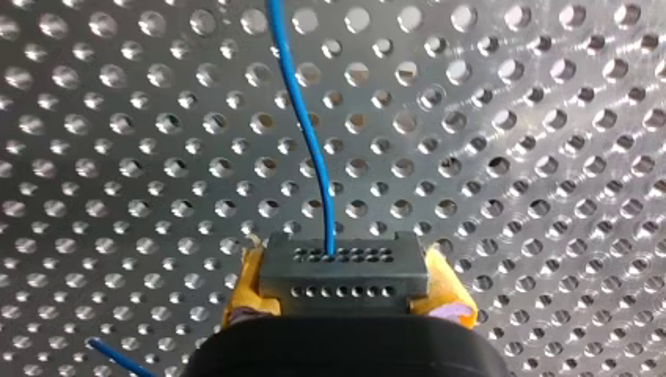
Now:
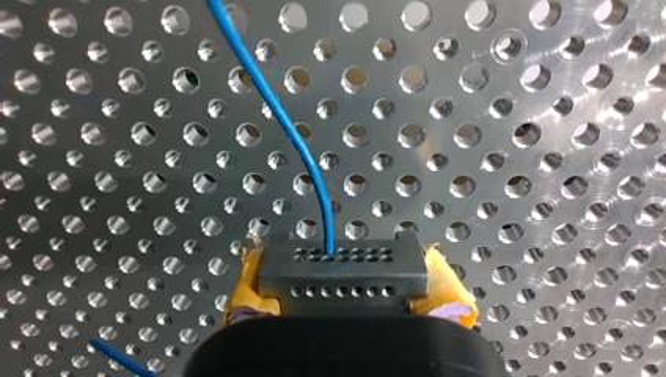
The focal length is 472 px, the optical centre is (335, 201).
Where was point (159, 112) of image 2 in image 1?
[184, 103]
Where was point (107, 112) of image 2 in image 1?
[138, 103]
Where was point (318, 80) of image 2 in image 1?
[325, 75]
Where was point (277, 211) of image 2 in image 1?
[285, 192]
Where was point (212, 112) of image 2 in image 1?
[231, 103]
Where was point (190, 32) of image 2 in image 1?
[216, 32]
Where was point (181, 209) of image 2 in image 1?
[199, 192]
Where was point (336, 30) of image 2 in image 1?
[342, 31]
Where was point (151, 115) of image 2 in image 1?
[176, 106]
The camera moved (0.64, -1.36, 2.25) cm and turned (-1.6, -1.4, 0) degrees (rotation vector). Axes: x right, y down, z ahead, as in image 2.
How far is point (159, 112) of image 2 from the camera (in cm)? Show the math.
In image 1: (184, 103)
Lens distortion: small
Without the rotation = (184, 103) rotated by (1.6, 1.4, 0) degrees = (196, 90)
Disparity in x = 196 − 159 = 37 px
Pixels from centre = 196 − 335 = -139 px
Depth = (focal length × move right − pixels from centre × move ahead) / disparity = (472 × 0.64 − (-139) × 2.25) / 37 = (302.08 − (-312.75)) / 37 = 614.83 / 37 = 16.6 cm
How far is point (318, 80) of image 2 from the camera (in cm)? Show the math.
In image 1: (325, 75)
Lens distortion: small
Without the rotation = (325, 75) rotated by (1.6, 1.4, 0) degrees = (337, 61)
Disparity in x = 337 − 318 = 19 px
Pixels from centre = 337 − 335 = 2 px
Depth = (focal length × move right − pixels from centre × move ahead) / disparity = (472 × 0.64 − 2 × 2.25) / 19 = (302.08 − 4.5) / 19 = 297.58 / 19 = 15.7 cm
